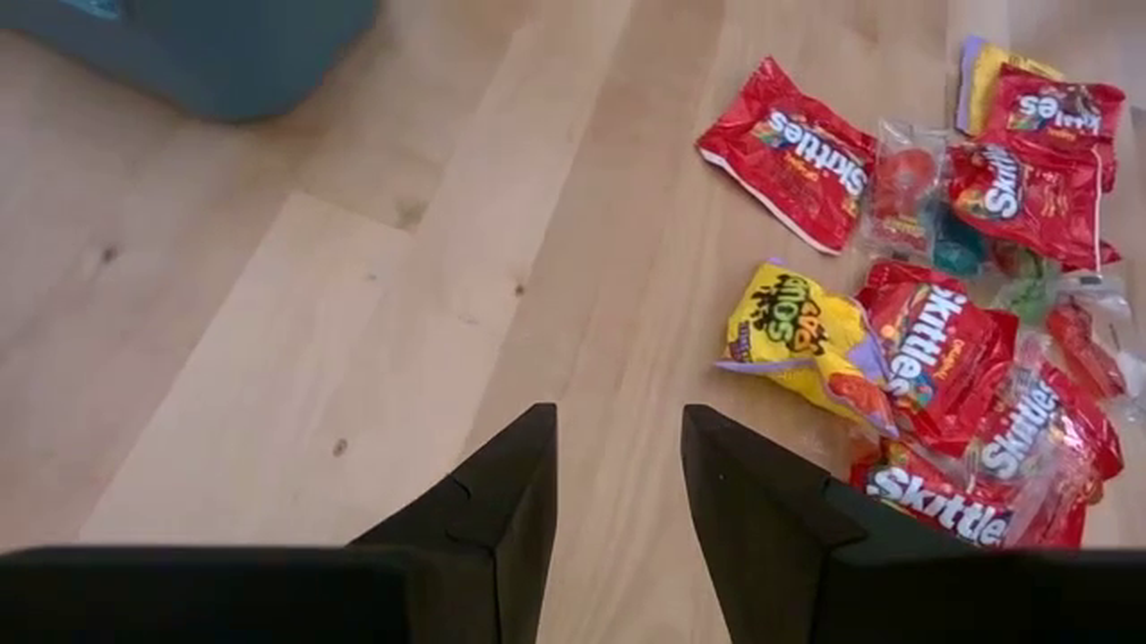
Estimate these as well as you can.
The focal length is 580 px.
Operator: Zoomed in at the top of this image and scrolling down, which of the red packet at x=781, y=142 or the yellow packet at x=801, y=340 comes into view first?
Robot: The red packet
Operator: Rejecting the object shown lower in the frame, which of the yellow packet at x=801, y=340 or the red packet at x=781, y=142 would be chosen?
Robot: The red packet
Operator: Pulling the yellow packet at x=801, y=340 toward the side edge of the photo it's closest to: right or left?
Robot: Right
